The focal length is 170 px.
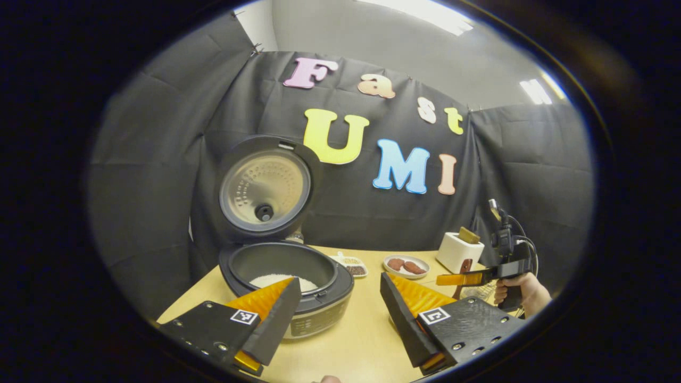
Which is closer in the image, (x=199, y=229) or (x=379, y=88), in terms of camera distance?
(x=199, y=229)

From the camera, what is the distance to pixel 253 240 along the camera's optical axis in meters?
0.347

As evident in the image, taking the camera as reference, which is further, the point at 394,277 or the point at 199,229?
the point at 199,229

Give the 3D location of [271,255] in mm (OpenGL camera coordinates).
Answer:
(-168, -168, -355)

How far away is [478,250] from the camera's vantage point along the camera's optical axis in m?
0.516

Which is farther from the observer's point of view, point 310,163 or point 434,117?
point 434,117

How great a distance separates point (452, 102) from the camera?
3.272 ft

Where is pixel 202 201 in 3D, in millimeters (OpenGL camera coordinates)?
(-681, -44, -626)

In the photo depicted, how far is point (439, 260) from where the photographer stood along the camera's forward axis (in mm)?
686

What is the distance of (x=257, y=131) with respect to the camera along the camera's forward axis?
28.50 inches

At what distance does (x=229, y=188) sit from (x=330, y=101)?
2.673 feet

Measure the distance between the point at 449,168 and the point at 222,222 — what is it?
1.240m

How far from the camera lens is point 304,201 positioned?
1.434 feet

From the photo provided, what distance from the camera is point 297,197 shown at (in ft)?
1.387

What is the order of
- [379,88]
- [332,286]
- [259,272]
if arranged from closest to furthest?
1. [332,286]
2. [259,272]
3. [379,88]

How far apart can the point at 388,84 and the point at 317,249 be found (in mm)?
1251

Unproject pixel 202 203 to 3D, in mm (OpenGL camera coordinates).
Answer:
(-685, -56, -625)

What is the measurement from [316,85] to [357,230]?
98.5cm

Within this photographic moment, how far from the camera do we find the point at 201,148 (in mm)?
597

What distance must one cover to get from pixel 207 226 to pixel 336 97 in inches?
41.89

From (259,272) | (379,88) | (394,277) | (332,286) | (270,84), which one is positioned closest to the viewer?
(394,277)

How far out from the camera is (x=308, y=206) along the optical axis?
1.449 feet

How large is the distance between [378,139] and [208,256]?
1.197 m
